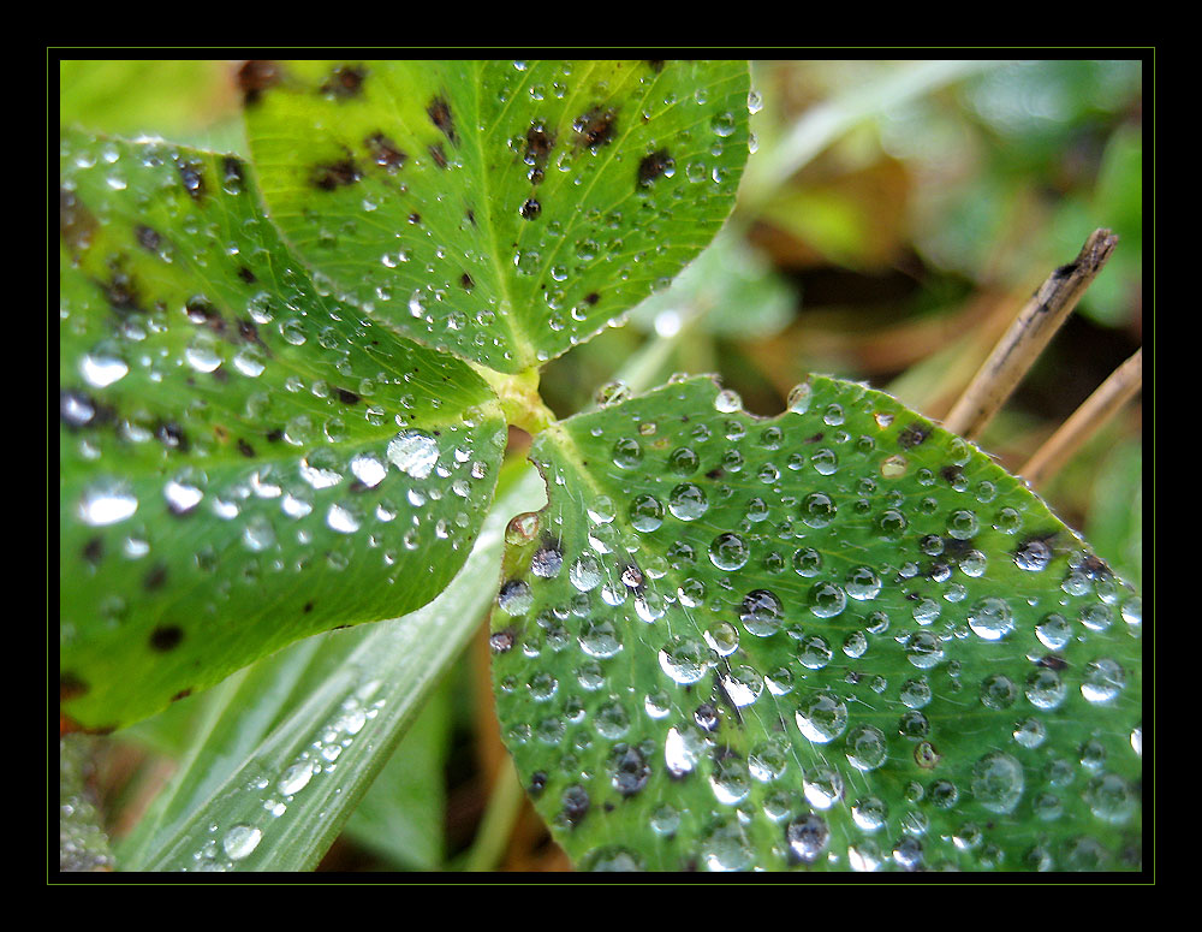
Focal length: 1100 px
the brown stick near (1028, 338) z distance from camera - 0.04 m
